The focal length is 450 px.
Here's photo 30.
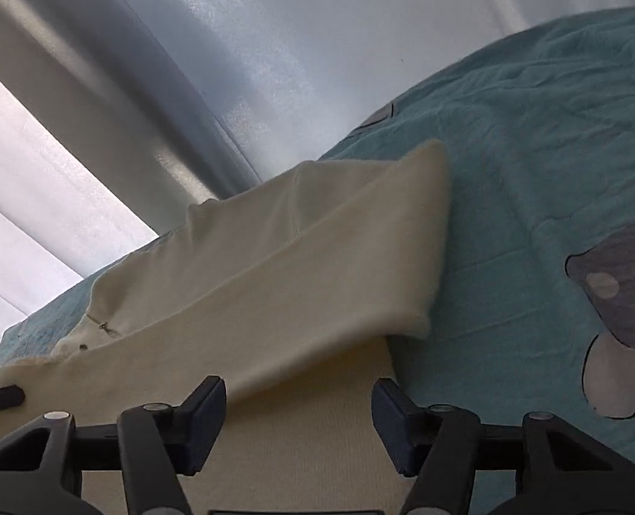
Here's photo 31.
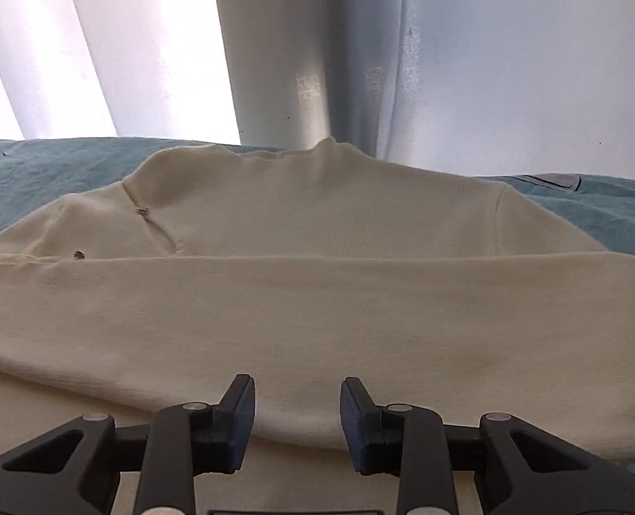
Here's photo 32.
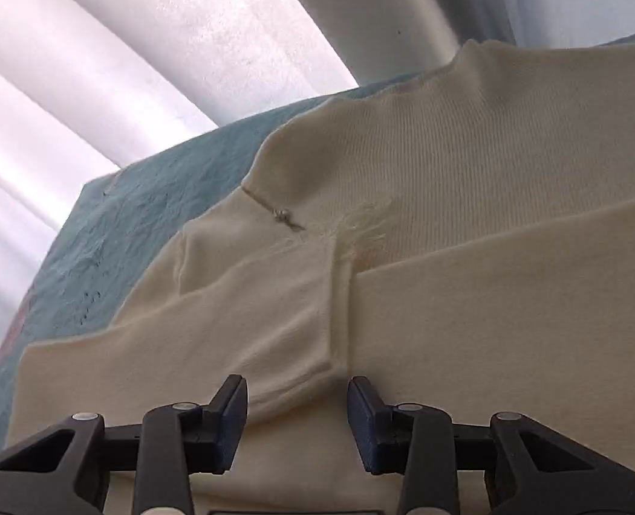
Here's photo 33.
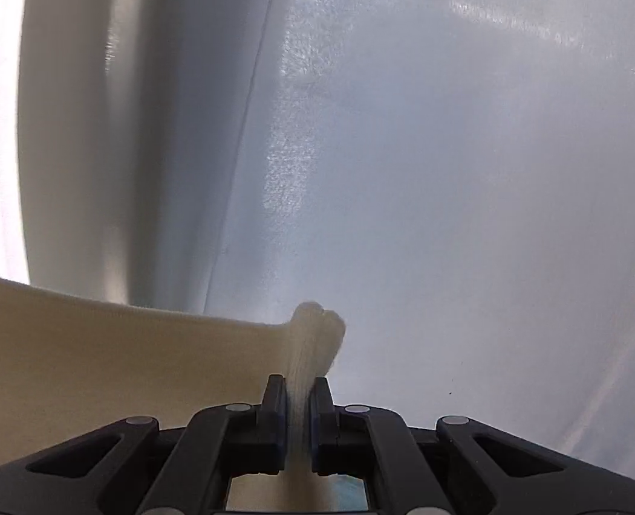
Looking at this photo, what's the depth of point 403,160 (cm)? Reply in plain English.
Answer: From the look of it, point 403,160 is 26.9cm from the camera.
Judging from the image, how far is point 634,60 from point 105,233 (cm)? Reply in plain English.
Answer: Point 634,60 and point 105,233 sit about 38.2cm from each other.
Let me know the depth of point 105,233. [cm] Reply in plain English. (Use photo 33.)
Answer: Point 105,233 appears at a camera distance of 30.9cm.
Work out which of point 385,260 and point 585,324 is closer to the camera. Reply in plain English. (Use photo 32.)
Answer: Between point 385,260 and point 585,324, the lens is nearest to point 585,324.
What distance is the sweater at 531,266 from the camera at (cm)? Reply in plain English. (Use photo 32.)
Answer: The camera sees the sweater at 531,266 at a depth of 14.2cm.
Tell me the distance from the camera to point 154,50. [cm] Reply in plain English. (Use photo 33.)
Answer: The distance between the lens and point 154,50 is 25.2cm.
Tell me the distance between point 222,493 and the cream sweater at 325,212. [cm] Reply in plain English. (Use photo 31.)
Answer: The cream sweater at 325,212 lies at a distance from point 222,493 of about 19.0cm.
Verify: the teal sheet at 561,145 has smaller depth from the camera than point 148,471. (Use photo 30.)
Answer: Nope
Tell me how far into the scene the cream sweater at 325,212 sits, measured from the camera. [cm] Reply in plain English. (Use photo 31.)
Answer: From the lens, the cream sweater at 325,212 is about 29.2cm away.
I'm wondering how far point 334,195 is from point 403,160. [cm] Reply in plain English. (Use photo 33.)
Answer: The distance separating point 403,160 and point 334,195 is roughly 5.0cm.
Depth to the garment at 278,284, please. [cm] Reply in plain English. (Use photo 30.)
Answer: The depth of the garment at 278,284 is 22.0cm.
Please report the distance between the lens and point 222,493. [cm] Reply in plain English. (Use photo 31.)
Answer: In camera coordinates, point 222,493 has a depth of 15.0cm.
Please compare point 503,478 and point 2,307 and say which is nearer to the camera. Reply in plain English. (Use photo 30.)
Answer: Measured from the camera, the closer of point 503,478 and point 2,307 is point 503,478.
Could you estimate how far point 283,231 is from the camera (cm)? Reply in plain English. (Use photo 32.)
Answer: The camera sees point 283,231 at a depth of 25.1cm.
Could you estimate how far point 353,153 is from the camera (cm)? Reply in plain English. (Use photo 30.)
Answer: The z-distance from the camera to point 353,153 is 35.8cm.
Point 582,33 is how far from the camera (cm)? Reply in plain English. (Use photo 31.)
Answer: The camera depth at point 582,33 is 30.2cm.
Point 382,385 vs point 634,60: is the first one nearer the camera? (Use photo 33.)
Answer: Nope
